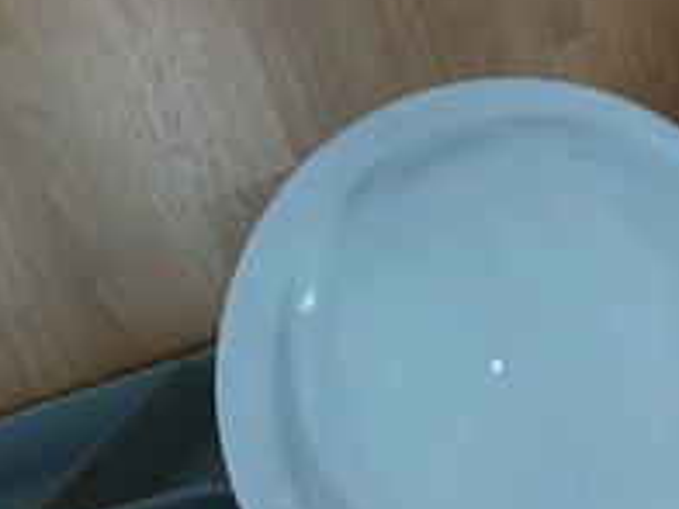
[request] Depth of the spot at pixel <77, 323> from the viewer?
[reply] 0.280 metres.
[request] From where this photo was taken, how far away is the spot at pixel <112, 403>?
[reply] 0.273 metres.
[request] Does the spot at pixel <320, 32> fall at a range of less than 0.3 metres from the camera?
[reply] Yes.
